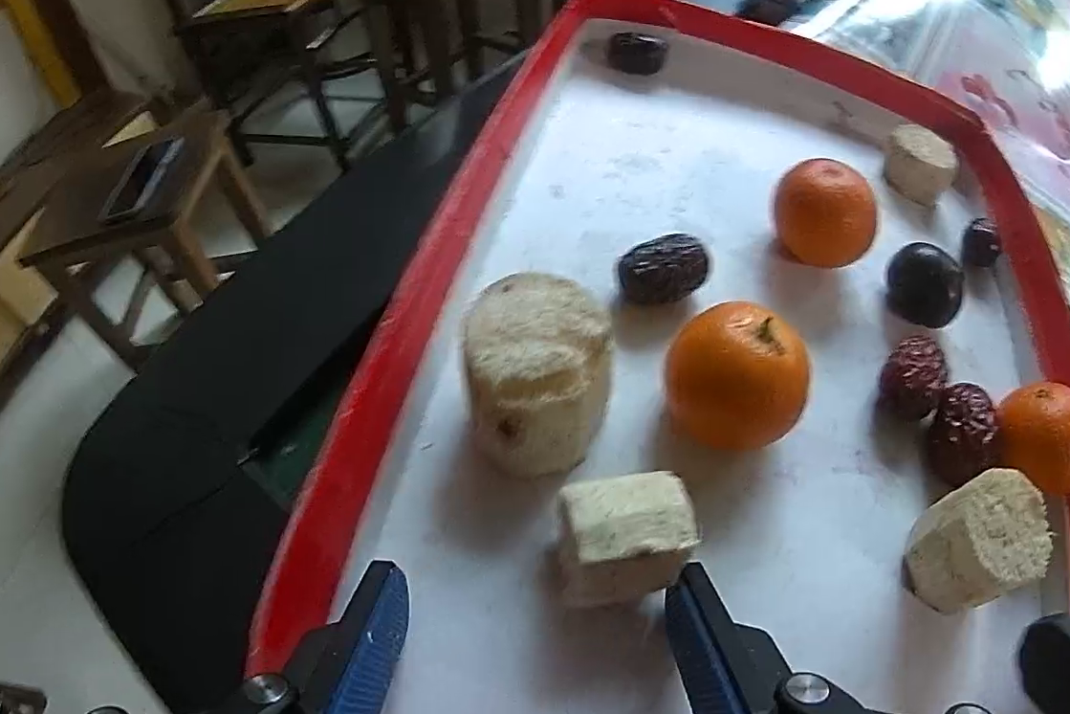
Before the grasp: does the dark date fit within a 8 mm grip aperture?
[A] No
[B] Yes
[A] No
From the camera's point of view, is the small cane block or the dark plum farther away?
[A] the dark plum
[B] the small cane block
[A] the dark plum
Now find how far the tray at [315, 512] is from the dark plum at [924, 284].
[A] 181 mm
[B] 99 mm
[A] 181 mm
Straight-line distance, the dark date at [664, 268] to the small cane block at [625, 541]?
[A] 120 mm
[B] 53 mm
[C] 79 mm
[D] 35 mm
[C] 79 mm
Figure out the length of the big cane stump.
[A] 26 mm
[B] 159 mm
[C] 87 mm
[D] 48 mm
[D] 48 mm
How broad is the big cane stump?
[A] 83 mm
[B] 51 mm
[C] 32 mm
[D] 20 mm
[C] 32 mm
